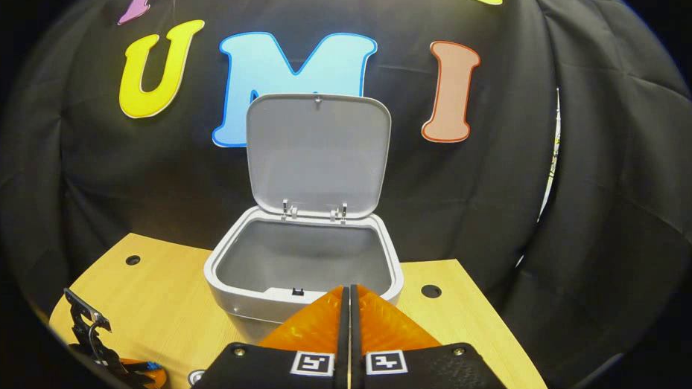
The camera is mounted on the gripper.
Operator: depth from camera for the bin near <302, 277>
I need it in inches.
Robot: ~16.2 inches
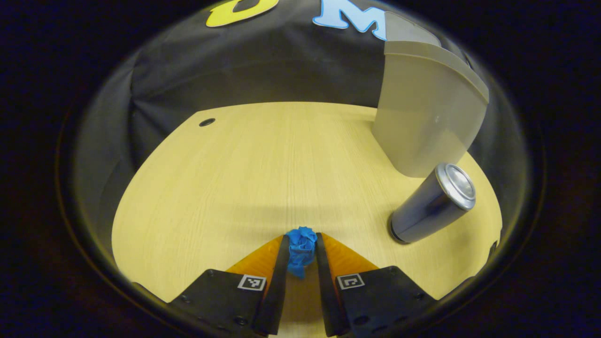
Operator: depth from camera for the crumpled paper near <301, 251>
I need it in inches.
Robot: ~4.6 inches
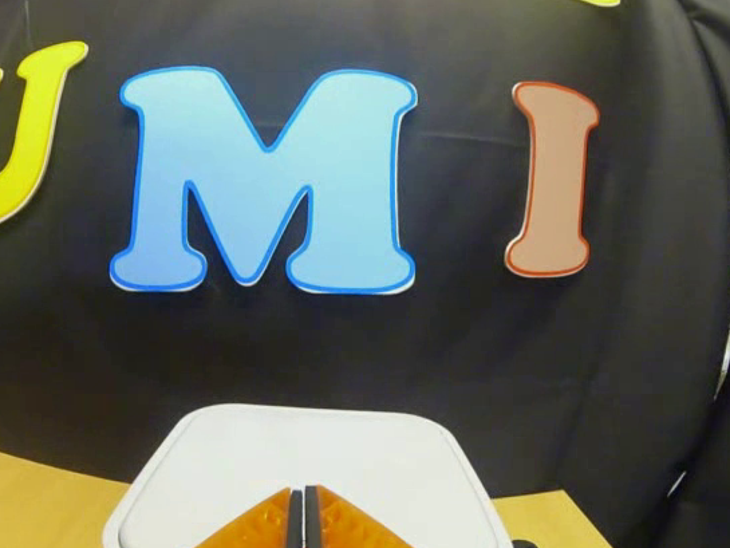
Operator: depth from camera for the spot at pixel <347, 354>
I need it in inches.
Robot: ~19.0 inches
